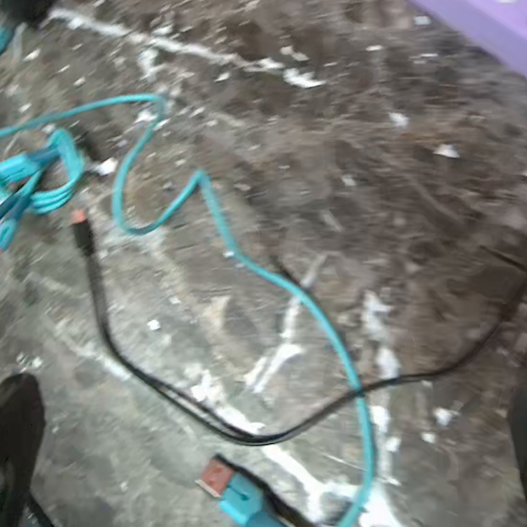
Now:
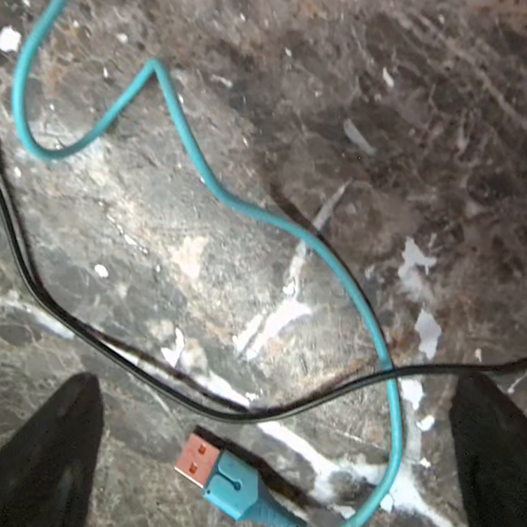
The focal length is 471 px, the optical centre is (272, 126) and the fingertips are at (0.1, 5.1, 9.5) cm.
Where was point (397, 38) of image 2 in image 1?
[353, 155]
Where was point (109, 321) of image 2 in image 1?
[156, 365]
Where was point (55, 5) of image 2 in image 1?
[140, 143]
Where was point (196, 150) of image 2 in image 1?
[224, 231]
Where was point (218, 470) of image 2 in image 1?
[230, 485]
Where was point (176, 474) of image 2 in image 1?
[199, 498]
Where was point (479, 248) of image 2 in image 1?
[419, 297]
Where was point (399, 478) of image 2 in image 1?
[374, 497]
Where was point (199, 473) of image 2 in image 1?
[216, 487]
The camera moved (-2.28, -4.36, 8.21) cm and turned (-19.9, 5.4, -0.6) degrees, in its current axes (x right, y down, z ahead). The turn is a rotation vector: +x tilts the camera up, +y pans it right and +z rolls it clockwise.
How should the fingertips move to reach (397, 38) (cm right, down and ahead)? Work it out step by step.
In image 1: (353, 155)
Lens distortion: small
Corrected for the turn = (353, 155) rotated by (19.9, -5.4, 0.6) degrees = (310, -11)
Parallax in x = 310 − 397 = -87 px
Pixels from centre = 310 − 272 = 38 px
Depth = (focal length × move right − pixels from centre × move ahead) / parallax = (471 × (-2.28) − 38 × 8.21) / (-87) = (-1073.88 − 311.98) / (-87) = -1385.86 / (-87) = 15.9 cm
Right of the camera ≈ 4.2 cm
Down from the camera ≈ -2.8 cm
Offset = (right, down, depth) − fingertips = (4.2, -2.8, 15.9) − (0.1, 5.1, 9.5) = (4.1, -7.9, 6.4) cm
Between the fingers? no
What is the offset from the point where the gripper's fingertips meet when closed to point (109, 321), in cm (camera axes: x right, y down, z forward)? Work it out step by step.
In image 1: (156, 365)
Lens distortion: small
Corrected for the turn = (156, 365) rotated by (19.9, -5.4, 0.6) degrees = (120, 186)
Parallax in y = 186 − 321 = -135 px
Pixels from centre = 186 − 126 = 60 px
Depth = (focal length × move down − pixels from centre × move ahead) / parallax = (471 × (-4.36) − 60 × 8.21) / (-135) = (-2053.56 − 492.6) / (-135) = -2546.16 / (-135) = 18.9 cm
Right of the camera ≈ -6.5 cm
Down from the camera ≈ 7.3 cm
Offset = (right, down, depth) − fingertips = (-6.5, 7.3, 18.9) − (0.1, 5.1, 9.5) = (-6.6, 2.2, 9.4) cm
Between the fingers? no
